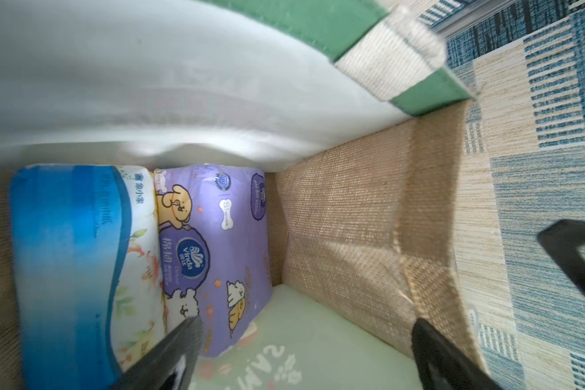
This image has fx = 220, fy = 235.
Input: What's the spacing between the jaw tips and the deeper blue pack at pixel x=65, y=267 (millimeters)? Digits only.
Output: 136
